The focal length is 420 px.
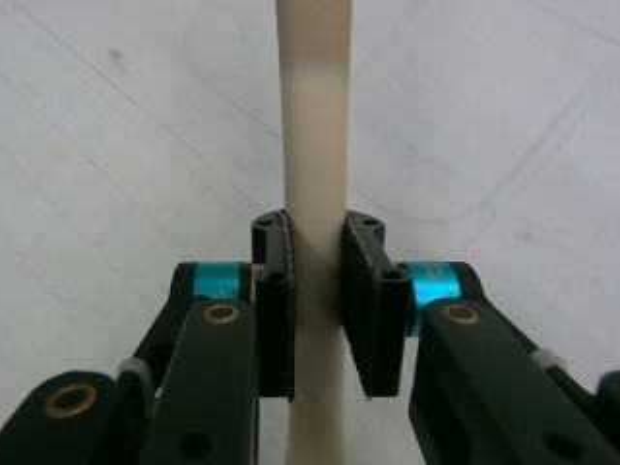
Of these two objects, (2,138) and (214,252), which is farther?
(2,138)

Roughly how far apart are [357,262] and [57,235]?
134 millimetres

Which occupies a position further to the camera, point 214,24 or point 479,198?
point 214,24

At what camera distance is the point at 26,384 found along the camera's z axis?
14.6 cm

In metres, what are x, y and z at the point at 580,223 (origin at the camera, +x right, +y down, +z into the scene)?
(0.086, -0.003, 0.142)

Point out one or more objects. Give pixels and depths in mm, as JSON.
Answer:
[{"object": "handle", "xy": [316, 117], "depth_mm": 86}]

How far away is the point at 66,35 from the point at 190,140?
8.9cm

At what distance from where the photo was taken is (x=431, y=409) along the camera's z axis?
7.0 cm

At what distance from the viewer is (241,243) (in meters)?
0.151

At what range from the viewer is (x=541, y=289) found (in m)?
0.138

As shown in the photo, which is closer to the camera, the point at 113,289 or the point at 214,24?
the point at 113,289

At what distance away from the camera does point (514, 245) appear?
0.142m

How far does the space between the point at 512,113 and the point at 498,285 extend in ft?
0.202

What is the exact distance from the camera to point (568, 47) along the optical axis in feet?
0.517

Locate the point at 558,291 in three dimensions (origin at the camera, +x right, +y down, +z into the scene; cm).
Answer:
(7.7, 1.8, 13.7)

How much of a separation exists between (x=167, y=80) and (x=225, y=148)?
4.4 cm

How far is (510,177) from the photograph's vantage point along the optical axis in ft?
0.485

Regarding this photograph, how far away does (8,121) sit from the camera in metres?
0.178
